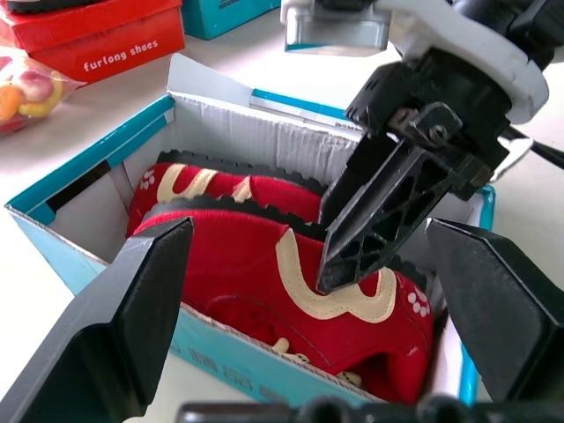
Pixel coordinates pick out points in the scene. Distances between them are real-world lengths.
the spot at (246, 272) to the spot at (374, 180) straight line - 6.8cm
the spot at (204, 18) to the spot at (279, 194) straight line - 42.2cm
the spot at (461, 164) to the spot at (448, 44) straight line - 4.1cm
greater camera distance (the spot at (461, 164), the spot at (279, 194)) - the spot at (279, 194)
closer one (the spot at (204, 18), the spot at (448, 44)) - the spot at (448, 44)
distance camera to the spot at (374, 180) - 13.8cm
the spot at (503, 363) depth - 6.8cm
